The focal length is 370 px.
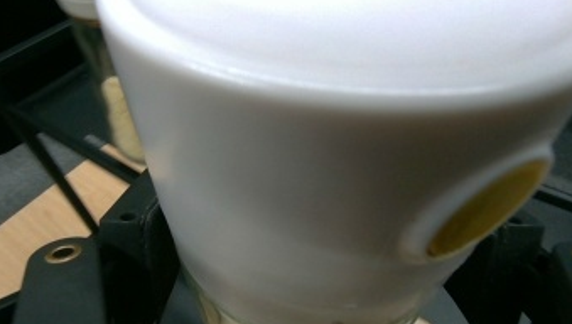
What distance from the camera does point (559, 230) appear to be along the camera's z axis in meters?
0.21

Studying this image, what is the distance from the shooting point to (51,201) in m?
0.56

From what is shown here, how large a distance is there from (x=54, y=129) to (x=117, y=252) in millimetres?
223

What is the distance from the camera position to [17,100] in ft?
0.88

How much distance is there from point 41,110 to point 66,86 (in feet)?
0.10

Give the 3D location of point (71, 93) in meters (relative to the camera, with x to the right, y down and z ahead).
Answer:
(-0.169, -0.054, 0.280)

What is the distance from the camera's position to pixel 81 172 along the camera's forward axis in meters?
0.59

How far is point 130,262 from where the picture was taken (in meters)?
0.07

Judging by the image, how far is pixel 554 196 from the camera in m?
0.22

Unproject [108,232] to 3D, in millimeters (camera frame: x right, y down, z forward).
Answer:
(-35, 14, 70)

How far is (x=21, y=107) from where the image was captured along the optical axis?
0.868 feet

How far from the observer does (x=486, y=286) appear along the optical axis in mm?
78

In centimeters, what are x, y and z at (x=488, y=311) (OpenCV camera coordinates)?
(4.3, 3.2, 8.0)

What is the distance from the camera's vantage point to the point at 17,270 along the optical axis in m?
0.48
